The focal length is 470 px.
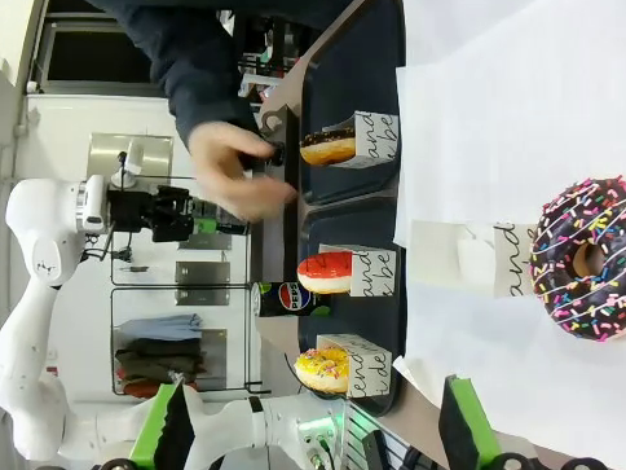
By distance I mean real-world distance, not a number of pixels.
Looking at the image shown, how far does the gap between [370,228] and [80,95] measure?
357.9cm

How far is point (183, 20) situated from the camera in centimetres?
65.1

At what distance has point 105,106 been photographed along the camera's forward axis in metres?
3.441

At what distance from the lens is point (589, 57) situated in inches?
10.09

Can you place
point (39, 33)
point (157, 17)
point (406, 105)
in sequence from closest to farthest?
1. point (406, 105)
2. point (157, 17)
3. point (39, 33)

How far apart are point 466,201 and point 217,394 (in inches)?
146.96

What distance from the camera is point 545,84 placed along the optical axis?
0.295 metres

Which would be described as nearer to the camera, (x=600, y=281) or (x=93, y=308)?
(x=600, y=281)

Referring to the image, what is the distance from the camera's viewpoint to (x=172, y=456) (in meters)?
0.110

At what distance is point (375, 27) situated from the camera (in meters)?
0.574

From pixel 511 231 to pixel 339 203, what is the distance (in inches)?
15.95

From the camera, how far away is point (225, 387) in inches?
147.99

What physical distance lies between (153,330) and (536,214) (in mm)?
3653

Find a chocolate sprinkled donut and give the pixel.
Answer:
(598, 257)

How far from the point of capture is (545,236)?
0.262 m

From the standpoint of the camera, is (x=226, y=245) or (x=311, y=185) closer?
(x=311, y=185)

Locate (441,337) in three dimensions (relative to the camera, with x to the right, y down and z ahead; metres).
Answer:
(0.117, 0.092, 0.406)

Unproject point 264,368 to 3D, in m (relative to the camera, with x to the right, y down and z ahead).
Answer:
(-0.402, 1.109, 3.783)
